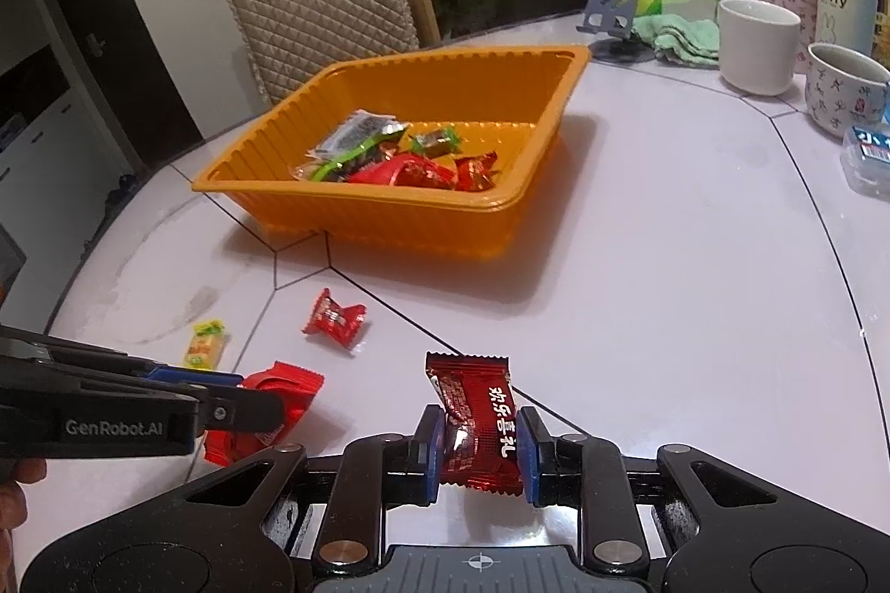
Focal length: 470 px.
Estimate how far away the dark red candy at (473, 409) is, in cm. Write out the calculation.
Real span ≈ 4.4 cm
Opposite edges: (466, 356), (485, 491)
Span in the image = √((485 − 466)² + (491 − 356)²) = 136 px
Distance = focal length × real span ÷ span in the image = 470 × 4.4 ÷ 136 = 15.2 cm
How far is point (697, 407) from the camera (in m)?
0.202
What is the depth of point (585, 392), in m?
0.221
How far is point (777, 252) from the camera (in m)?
0.249
